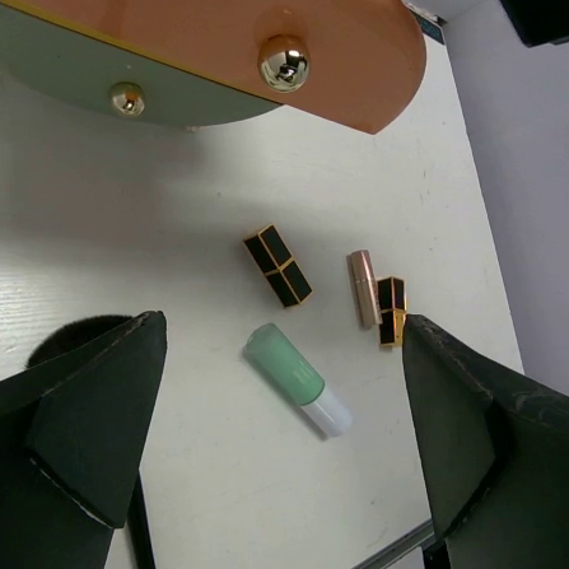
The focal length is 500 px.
After going 20 cm forward, am I still short of the round metal knob @ (281, 56)? (Y/N)
Answer:
N.
The gripper needs to line up with the round metal knob @ (281, 56); what side-to-side move does that take? Answer in a sentence.
Answer:
Compared with the fingertips, the round metal knob @ (281, 56) sits off to the side by 0.3 cm to the left.
Left or right of the claw is the rose-gold tube @ (362, 273)? Answer in a sentence.
Answer:
To center on the rose-gold tube @ (362, 273), the arm must translate right.
how far left-right is the green tube @ (271, 351) relative to the hand
Answer in a sentence.
Answer:
Taken left-right from the claw, the green tube @ (271, 351) is located 1.8 cm to the left.
